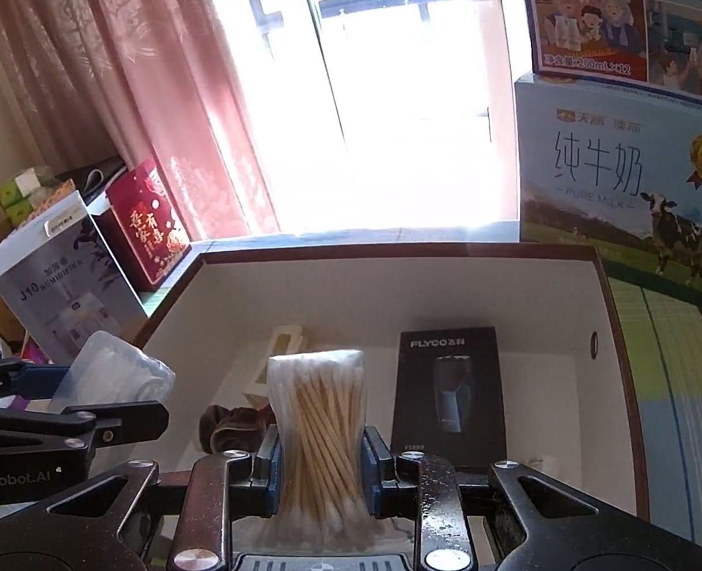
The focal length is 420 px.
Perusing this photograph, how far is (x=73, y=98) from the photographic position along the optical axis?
52.73 inches

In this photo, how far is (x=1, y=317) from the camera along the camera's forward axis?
94.6cm

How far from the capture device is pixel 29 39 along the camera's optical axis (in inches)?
45.73

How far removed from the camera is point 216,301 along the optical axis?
40.2cm

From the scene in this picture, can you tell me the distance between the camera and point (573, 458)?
272 mm

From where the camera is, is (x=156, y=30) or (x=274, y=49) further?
(x=274, y=49)

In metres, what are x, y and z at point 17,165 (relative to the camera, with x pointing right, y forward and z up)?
(-1.538, 1.515, 0.621)

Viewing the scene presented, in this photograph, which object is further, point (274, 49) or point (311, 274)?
point (274, 49)

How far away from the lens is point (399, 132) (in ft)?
5.063

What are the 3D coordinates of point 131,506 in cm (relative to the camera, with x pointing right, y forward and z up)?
(-4.0, 6.4, -4.0)

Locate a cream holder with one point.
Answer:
(286, 344)

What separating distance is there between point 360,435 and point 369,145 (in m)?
1.573

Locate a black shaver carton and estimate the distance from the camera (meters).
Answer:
(449, 390), 0.297 meters

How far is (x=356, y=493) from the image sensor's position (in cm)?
11.7

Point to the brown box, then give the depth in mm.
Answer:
[380, 258], 335 mm

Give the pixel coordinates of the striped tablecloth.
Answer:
(690, 396)

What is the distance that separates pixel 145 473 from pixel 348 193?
1665 millimetres

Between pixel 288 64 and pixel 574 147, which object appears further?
pixel 288 64

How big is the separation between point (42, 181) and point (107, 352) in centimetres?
134.0

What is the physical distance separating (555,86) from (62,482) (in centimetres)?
44.6

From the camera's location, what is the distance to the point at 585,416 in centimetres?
27.8
